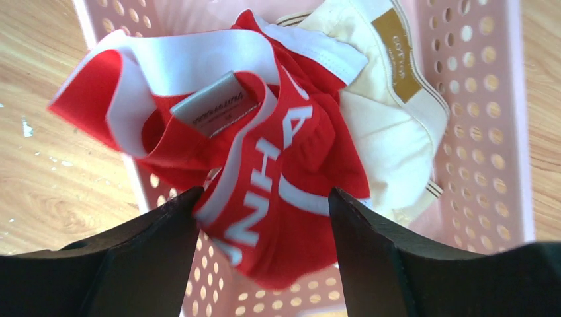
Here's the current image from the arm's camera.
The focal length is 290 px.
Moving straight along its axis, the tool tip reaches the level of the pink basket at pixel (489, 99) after 4.5cm.
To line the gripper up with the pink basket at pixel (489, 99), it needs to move 12.4cm to the right.
